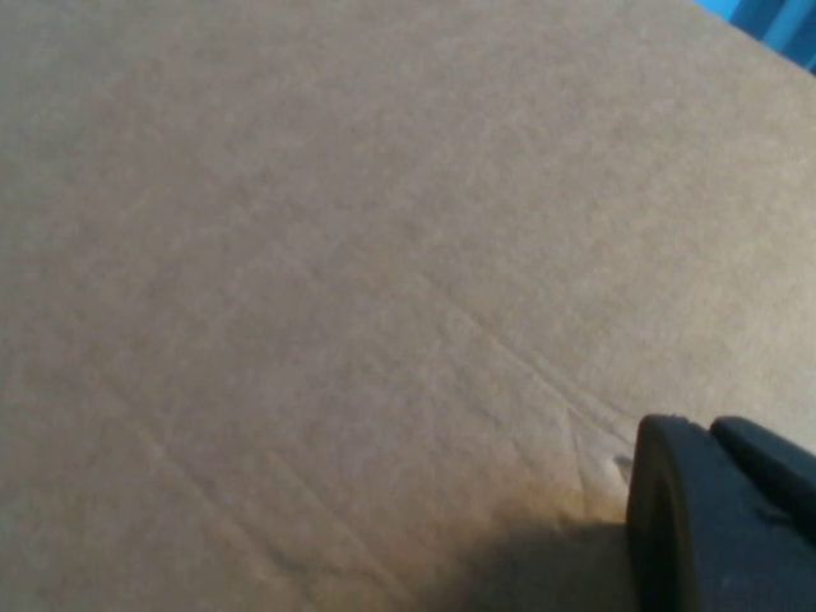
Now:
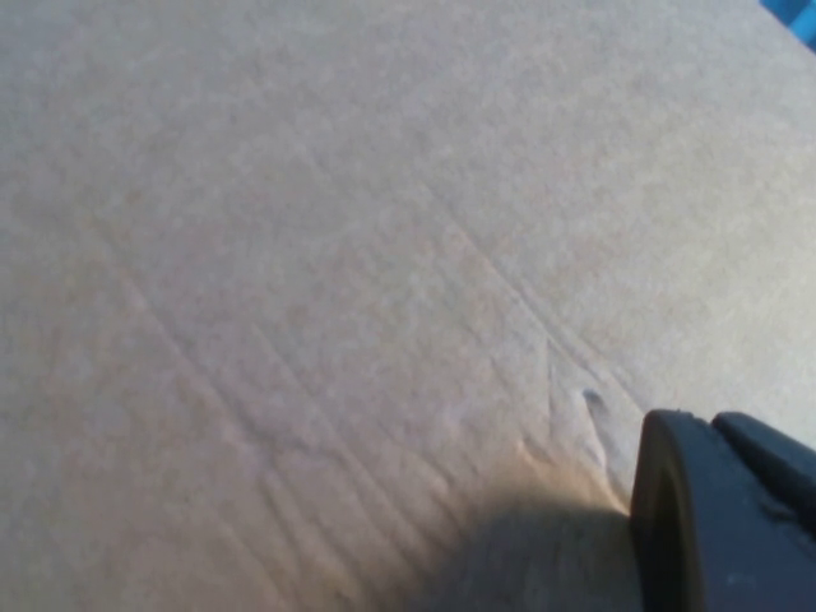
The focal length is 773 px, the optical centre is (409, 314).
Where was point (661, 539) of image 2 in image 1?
on the gripper
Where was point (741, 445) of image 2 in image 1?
on the gripper
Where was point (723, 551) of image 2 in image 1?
on the gripper
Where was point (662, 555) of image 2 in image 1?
on the gripper
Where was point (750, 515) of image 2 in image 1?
on the gripper
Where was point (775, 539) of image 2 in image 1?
on the gripper
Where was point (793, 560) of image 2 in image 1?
on the gripper
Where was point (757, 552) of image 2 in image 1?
on the gripper
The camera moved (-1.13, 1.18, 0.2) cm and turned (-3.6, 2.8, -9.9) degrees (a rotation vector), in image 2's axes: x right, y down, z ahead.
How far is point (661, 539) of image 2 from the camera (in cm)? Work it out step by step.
Match in image 1: it moves with the camera, so can't triangulate
Depth by eye ≈ 10.4 cm
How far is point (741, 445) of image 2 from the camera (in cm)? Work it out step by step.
Match in image 1: it moves with the camera, so can't triangulate
Depth by eye ≈ 10.4 cm
